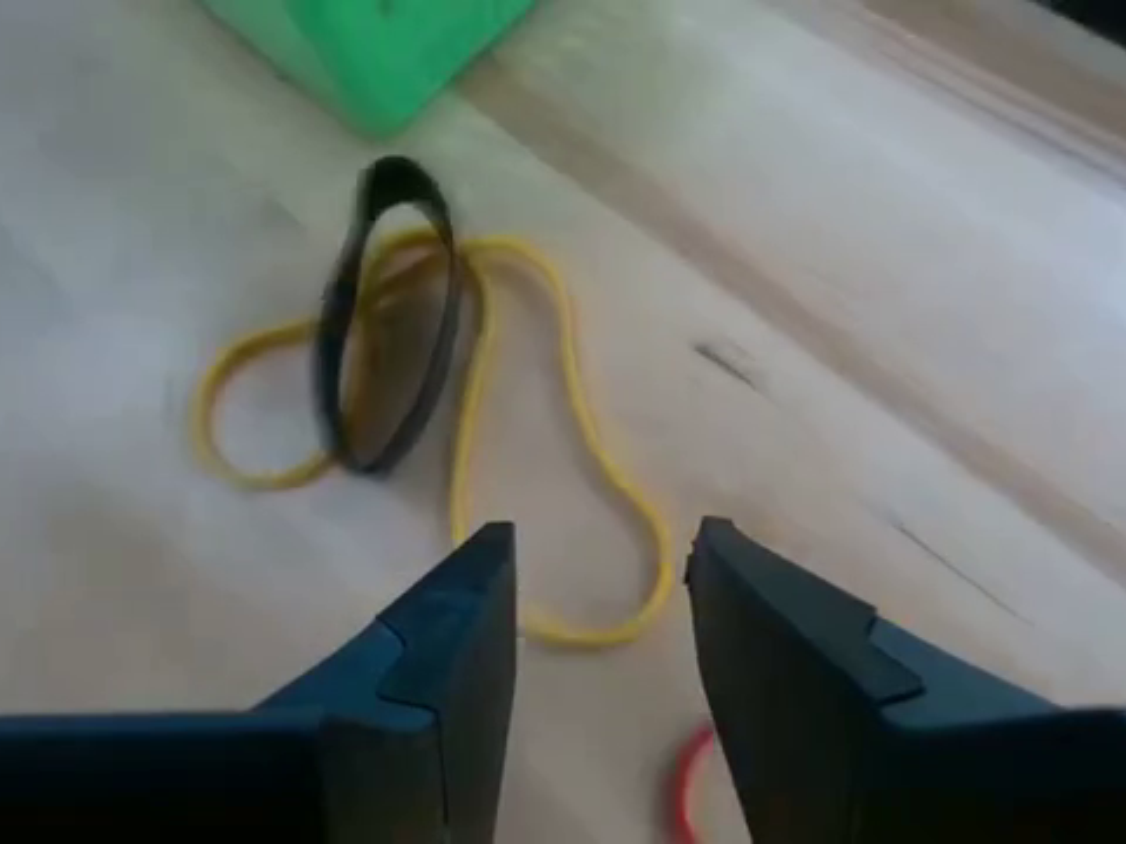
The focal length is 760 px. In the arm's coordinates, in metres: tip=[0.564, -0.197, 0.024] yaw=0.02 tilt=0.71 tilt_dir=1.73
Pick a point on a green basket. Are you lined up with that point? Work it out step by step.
Green basket: pixel (371, 55)
Where the gripper would land if lowered straight down: (617, 575)
Error right in the picture ≈ -0.039 m
Error up in the picture ≈ 0.088 m
Picture right, in the arm's axes = (cos(yaw), sin(yaw)) = (cos(0.02), sin(0.02)) = (1.000, 0.020)
Picture up, in the arm's axes = (-sin(yaw), cos(yaw)) = (-0.020, 1.000)
Move = error right × picture right + error up × picture up = -0.039 × (1.000, 0.020) + 0.088 × (-0.020, 1.000) = (-0.041, 0.087) m
Target = tip + move = (0.564, -0.197) + (-0.041, 0.087) = (0.523, -0.110) m
Length of the move = √((-0.041)² + 0.087²) = 0.096 m
Lined up (within 0.02 m)? 0.096 ≥ 0.02, so no
